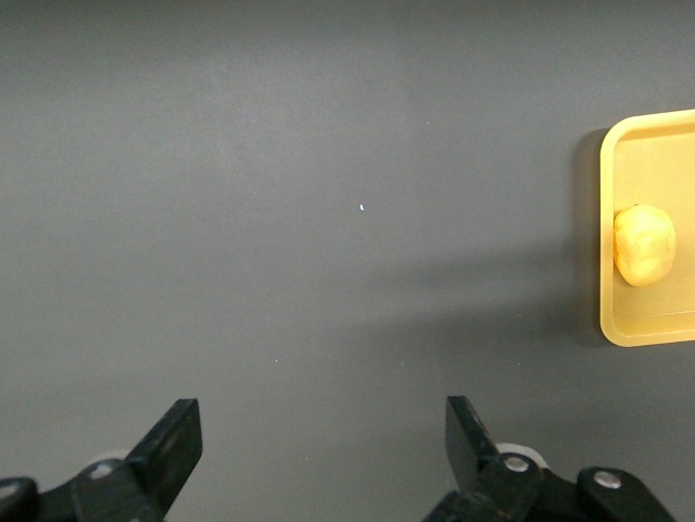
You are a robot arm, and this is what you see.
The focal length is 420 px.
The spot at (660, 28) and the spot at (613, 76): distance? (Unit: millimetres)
66
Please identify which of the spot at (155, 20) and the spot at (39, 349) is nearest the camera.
spot at (155, 20)
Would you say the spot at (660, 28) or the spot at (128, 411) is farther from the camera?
spot at (128, 411)
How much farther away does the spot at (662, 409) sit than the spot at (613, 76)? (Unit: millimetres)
76
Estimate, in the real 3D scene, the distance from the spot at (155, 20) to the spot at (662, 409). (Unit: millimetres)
778
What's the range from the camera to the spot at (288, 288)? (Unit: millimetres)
517
